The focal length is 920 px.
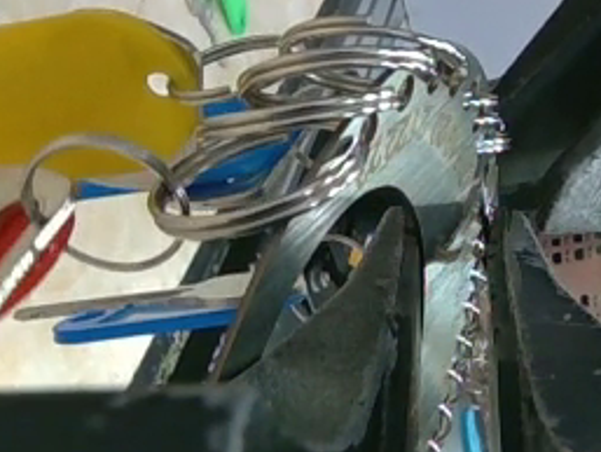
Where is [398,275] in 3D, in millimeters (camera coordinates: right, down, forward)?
(12, 6, 113)

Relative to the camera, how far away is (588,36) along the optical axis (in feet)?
0.544

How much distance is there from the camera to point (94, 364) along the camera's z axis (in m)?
0.341

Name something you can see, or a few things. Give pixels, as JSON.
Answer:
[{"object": "keyring", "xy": [326, 113]}]

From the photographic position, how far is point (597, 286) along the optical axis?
0.919 meters

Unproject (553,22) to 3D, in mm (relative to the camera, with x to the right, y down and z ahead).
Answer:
(49, -39, 169)

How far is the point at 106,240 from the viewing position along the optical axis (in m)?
0.353

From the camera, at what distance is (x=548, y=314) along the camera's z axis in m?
0.098

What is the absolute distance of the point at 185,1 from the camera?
426 millimetres

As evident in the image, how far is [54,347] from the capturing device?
1.051 ft

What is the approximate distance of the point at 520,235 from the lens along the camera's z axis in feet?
0.420
